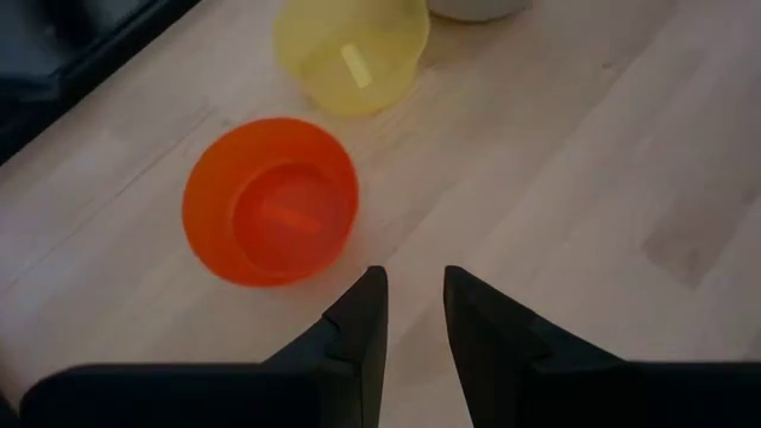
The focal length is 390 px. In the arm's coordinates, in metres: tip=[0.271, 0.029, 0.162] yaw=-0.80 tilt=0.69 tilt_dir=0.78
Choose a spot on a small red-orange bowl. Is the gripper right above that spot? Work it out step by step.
Small red-orange bowl: pixel (272, 199)
Where the gripper would land: (402, 326)
Error right in the picture ≈ -0.099 m
Error up in the picture ≈ 0.096 m
Picture right, in the arm's axes = (cos(yaw), sin(yaw)) = (cos(-0.80), sin(-0.80)) = (0.697, -0.717)
Picture up, in the arm's axes = (-sin(yaw), cos(yaw)) = (0.717, 0.697)
Move = error right * picture right + error up * picture up = -0.099 * (0.697, -0.717) + 0.096 * (0.717, 0.697) = (0.000, 0.138) m
Target = tip + move = (0.271, 0.029) + (0.000, 0.138) = (0.271, 0.167) m
Length of the move = sqrt(0.000^2 + 0.138^2) = 0.138 m
Lined up (within 0.02 m)? 0.138 >= 0.02, so no
